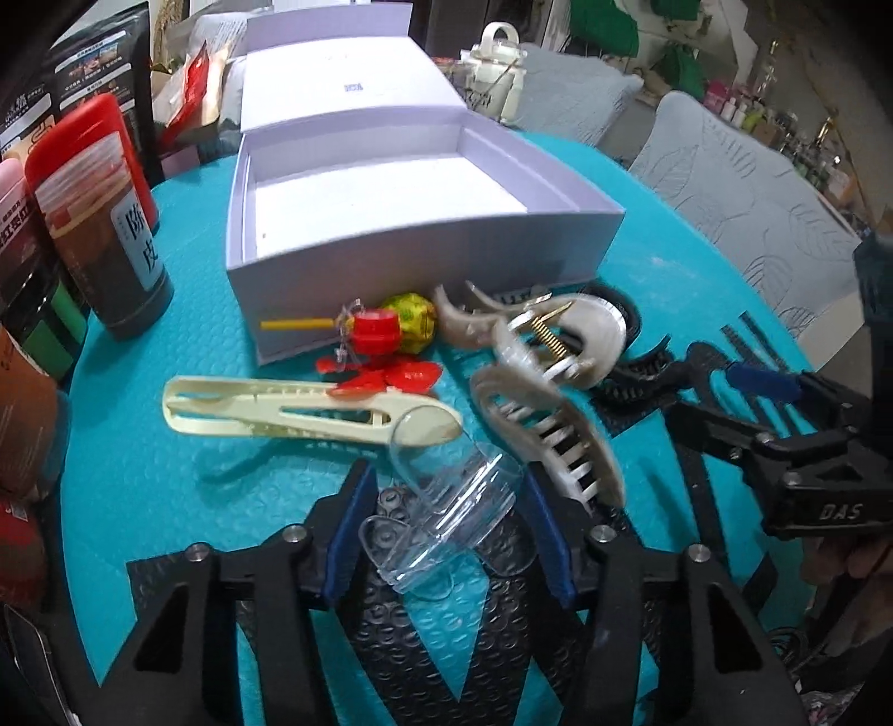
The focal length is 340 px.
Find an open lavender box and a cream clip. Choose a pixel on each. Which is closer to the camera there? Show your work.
Open lavender box: at (402, 190), depth ≈ 25.0 cm
Cream clip: at (302, 408), depth ≈ 11.9 cm
Comparison: 11.9 < 25.0
Answer: cream clip
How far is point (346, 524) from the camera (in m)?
0.081
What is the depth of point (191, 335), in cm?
15.1
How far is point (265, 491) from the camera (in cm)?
11.8
